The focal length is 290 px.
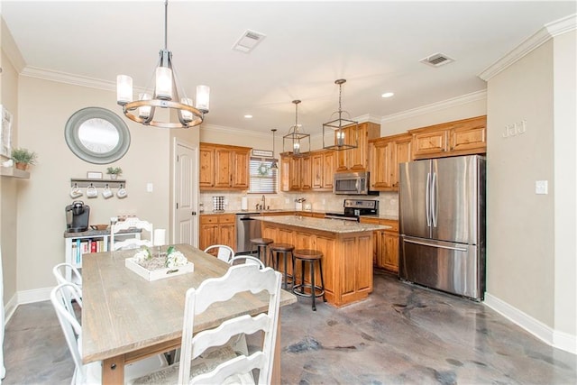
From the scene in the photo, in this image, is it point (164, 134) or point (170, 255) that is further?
point (164, 134)

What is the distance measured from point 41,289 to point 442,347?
14.1ft

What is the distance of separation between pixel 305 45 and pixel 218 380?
2.73 meters

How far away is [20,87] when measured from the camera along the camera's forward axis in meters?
3.26

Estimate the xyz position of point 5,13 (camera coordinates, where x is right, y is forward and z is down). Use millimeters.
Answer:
(-2268, 2305, -1439)

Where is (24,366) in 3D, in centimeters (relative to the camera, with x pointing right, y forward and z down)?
(-193, 211, 128)

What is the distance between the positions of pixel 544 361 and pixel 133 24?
4257 millimetres

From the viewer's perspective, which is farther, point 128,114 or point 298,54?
point 298,54

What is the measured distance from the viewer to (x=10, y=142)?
116 inches

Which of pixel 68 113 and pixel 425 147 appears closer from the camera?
pixel 68 113

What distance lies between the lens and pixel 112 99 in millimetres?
3764

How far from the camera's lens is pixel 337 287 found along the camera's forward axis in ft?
10.7

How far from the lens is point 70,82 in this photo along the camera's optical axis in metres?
3.52

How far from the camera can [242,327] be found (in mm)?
1187

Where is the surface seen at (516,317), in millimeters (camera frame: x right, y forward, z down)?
(2261, 2854, 1245)

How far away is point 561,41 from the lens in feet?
7.92

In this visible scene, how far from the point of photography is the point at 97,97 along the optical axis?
145 inches

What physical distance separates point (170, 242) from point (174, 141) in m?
1.49

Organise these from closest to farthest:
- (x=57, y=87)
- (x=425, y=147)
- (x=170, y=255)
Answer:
(x=170, y=255) < (x=57, y=87) < (x=425, y=147)

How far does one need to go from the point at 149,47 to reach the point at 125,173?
1.78 metres

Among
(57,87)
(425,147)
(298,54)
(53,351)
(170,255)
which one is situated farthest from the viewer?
(425,147)

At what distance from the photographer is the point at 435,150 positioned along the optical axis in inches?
163

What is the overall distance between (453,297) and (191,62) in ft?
13.6
